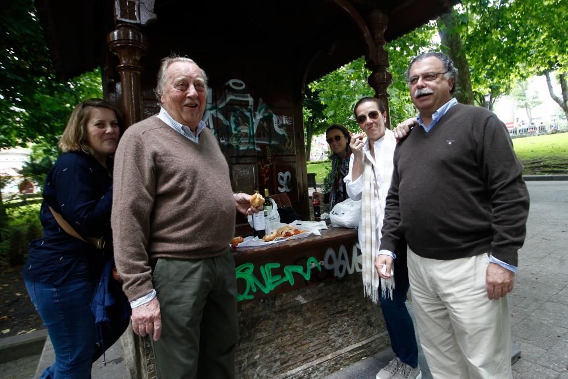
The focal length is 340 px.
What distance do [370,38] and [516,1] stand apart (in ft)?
19.3

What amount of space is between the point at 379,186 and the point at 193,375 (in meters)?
1.82

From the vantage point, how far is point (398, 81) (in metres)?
7.97

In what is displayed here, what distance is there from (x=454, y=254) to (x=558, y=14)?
9.19m

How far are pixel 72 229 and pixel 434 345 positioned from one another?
2271 mm

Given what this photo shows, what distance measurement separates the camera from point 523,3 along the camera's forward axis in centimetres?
736

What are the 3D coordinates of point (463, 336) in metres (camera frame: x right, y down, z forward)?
(1.00, 0.82, 1.90)

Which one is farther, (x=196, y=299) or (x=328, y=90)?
(x=328, y=90)

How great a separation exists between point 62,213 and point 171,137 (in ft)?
2.44

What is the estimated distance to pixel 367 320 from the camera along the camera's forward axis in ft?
10.8

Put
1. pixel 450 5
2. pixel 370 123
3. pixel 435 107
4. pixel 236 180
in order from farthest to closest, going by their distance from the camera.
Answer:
pixel 236 180, pixel 450 5, pixel 370 123, pixel 435 107

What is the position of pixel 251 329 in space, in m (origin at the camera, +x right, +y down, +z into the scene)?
(-0.26, 1.10, 2.69)

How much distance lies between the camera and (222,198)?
190cm

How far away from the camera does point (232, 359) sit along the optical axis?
84.1 inches

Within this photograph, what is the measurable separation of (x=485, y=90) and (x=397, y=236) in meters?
15.1

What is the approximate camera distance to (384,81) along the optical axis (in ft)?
12.2

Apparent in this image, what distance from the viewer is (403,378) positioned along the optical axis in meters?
2.72

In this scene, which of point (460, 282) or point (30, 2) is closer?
point (460, 282)

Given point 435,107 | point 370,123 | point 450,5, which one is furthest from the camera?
point 450,5

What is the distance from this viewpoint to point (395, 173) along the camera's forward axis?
2322mm

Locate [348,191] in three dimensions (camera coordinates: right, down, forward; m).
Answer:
(0.56, 0.02, 2.98)

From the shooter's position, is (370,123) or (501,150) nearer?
(501,150)

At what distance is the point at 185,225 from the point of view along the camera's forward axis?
1772 millimetres
